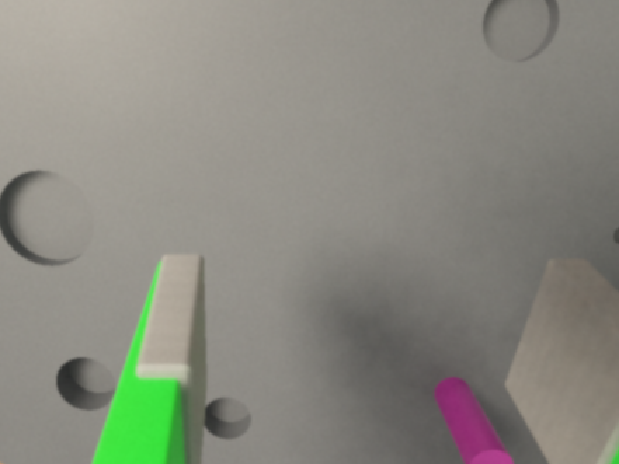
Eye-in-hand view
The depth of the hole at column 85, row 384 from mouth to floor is 1 centimeter.
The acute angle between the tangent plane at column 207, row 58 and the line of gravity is 90 deg.
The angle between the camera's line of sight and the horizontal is 74 deg.
